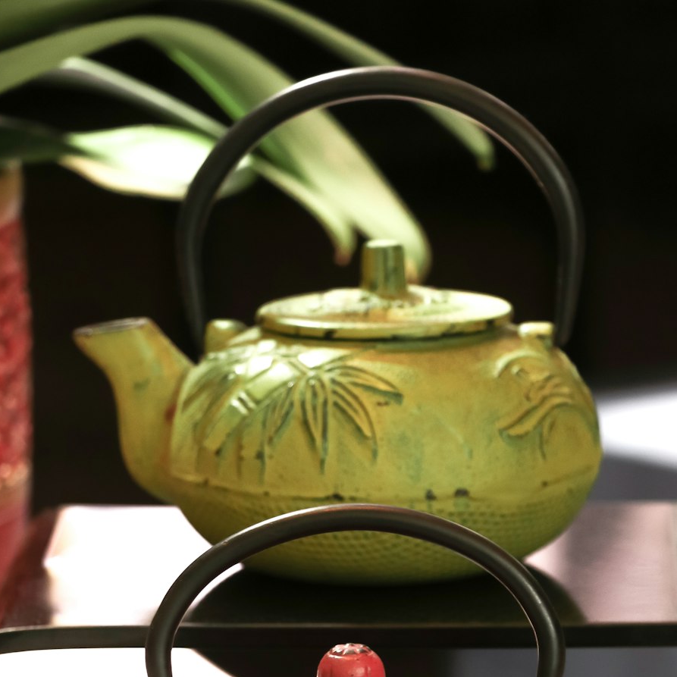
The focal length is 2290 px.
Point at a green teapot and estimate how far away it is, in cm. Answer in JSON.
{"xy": [366, 381], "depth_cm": 86.8}
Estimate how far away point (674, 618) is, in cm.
85.3
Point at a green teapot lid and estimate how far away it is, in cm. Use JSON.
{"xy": [383, 307], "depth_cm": 89.7}
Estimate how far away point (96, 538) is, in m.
1.010
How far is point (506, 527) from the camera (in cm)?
88.2
